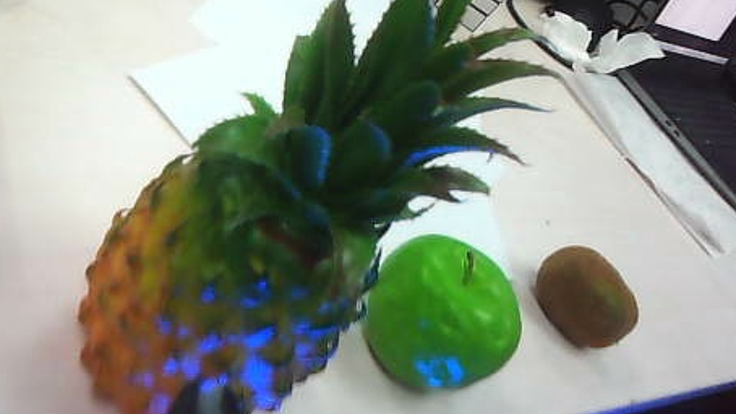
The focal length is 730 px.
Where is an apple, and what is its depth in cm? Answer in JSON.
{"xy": [445, 319], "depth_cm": 37.1}
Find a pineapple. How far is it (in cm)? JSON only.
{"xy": [231, 280], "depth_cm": 25.1}
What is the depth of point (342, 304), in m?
0.258
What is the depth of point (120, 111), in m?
0.435
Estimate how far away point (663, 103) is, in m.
1.001
